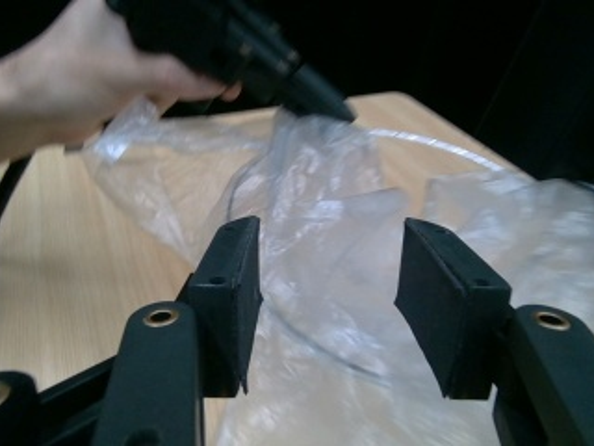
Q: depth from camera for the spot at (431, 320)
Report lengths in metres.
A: 0.086 metres
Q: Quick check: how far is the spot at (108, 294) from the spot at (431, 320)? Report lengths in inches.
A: 11.9 inches
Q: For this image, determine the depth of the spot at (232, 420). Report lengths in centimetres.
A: 26.1 centimetres
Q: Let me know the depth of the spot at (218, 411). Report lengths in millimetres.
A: 264 millimetres
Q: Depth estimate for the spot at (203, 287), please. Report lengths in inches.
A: 2.7 inches
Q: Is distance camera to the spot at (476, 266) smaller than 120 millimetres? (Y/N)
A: Y
